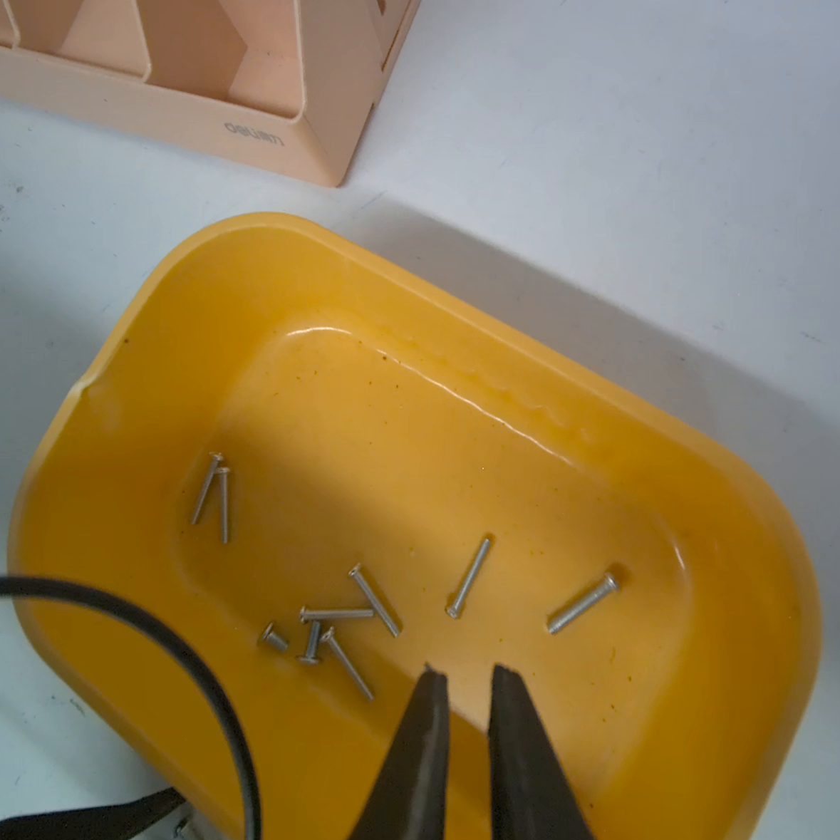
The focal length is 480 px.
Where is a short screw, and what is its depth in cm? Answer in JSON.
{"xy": [562, 618], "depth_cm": 19.3}
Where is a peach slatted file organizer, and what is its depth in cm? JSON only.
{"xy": [253, 81], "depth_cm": 26.2}
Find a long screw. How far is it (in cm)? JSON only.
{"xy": [467, 583], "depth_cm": 20.1}
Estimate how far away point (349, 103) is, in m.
0.232
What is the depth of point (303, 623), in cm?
20.8
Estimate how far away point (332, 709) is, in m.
0.199
